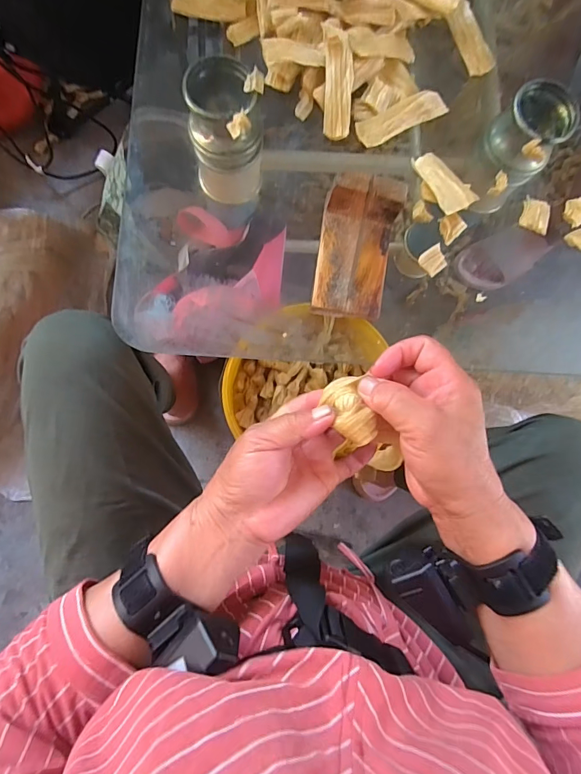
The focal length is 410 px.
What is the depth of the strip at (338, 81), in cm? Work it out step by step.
Opposite edges: (338, 27), (338, 141)
Actual size ≈ 10.8 cm
Apparent size = 141 − 27 = 114 px
Distance from the camera = focal length × actual size ÷ apparent size = 410 × 10.8 ÷ 114 = 38.8 cm
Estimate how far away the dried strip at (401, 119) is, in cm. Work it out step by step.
Opposite edges: (357, 138), (441, 98)
Actual size ≈ 9.0 cm
Apparent size = √((441 − 357)² + (138 − 98)²) = 93 px
Distance from the camera = focal length × actual size ÷ apparent size = 410 × 9.0 ÷ 93 = 39.7 cm
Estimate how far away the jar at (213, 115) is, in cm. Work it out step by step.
Opposite edges: (213, 55), (238, 205)
Actual size ≈ 16.9 cm
Apparent size = √((238 − 213)² + (205 − 55)²) = 152 px
Distance from the camera = focal length × actual size ÷ apparent size = 410 × 16.9 ÷ 152 = 45.6 cm
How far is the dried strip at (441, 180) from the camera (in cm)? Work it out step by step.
Opposite edges: (425, 154), (466, 209)
Actual size ≈ 6.6 cm
Apparent size = √((466 − 425)² + (209 − 154)²) = 69 px
Distance from the camera = focal length × actual size ÷ apparent size = 410 × 6.6 ÷ 69 = 39.2 cm
